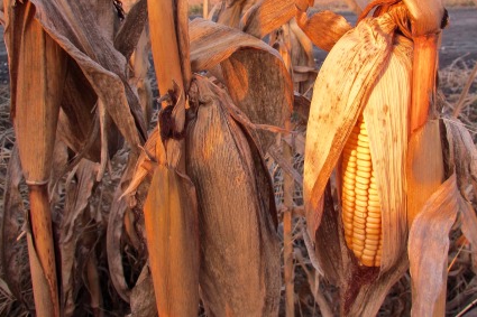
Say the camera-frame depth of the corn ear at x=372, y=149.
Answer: 0.659 meters
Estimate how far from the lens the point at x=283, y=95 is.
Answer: 0.755 meters
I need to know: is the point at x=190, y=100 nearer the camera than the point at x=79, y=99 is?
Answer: yes
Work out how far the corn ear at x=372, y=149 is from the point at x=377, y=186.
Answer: 0.029 meters
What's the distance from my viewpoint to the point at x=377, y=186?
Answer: 0.660 meters
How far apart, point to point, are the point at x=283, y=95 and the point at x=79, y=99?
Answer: 0.187 meters
